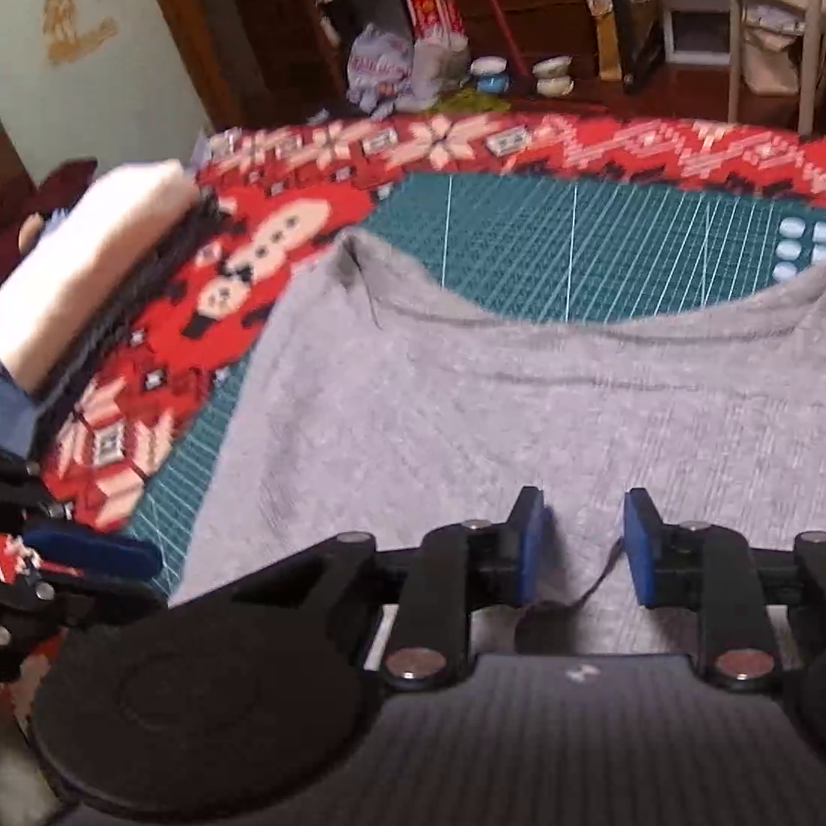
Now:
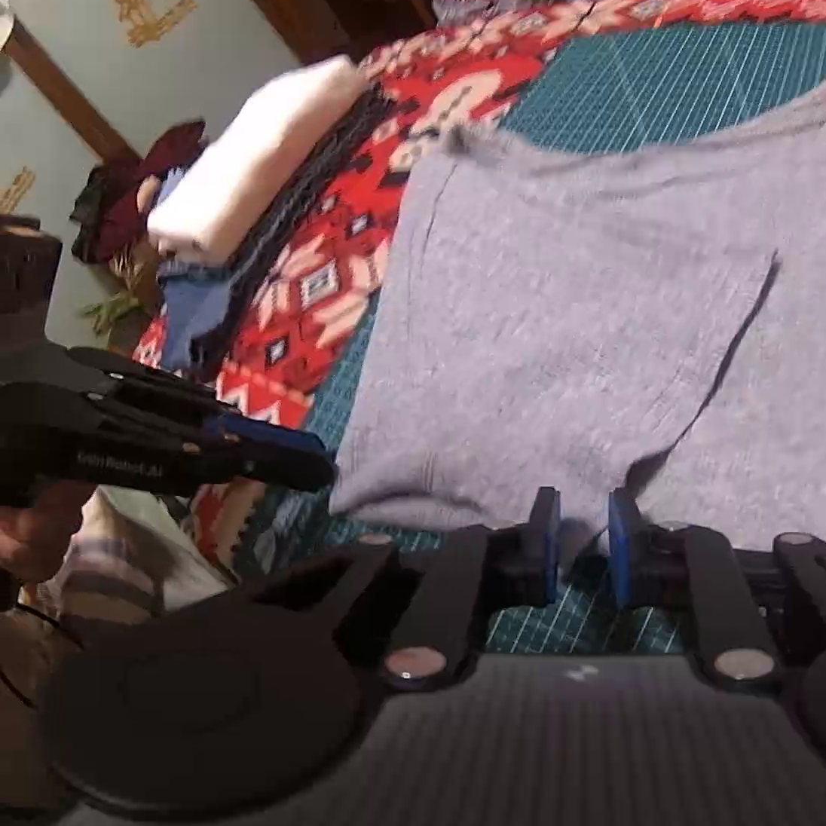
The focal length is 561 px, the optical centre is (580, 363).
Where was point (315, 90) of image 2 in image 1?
[140, 200]
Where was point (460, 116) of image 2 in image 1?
[277, 257]
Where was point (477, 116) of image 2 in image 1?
[292, 262]
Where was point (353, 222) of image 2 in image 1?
[149, 374]
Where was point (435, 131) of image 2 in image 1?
[247, 273]
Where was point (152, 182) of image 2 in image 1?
[36, 221]
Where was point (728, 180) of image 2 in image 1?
[508, 447]
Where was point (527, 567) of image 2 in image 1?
on the gripper
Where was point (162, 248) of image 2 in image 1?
out of view
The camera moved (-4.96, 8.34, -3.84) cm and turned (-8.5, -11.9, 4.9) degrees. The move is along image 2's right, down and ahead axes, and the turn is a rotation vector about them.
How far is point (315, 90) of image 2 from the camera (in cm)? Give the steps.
In image 1: (140, 200)
Lens distortion: too large to triangulate
Depth ~ 39.1 cm
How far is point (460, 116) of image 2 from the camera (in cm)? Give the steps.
In image 1: (277, 257)
Lens distortion: too large to triangulate
Depth ~ 39.9 cm
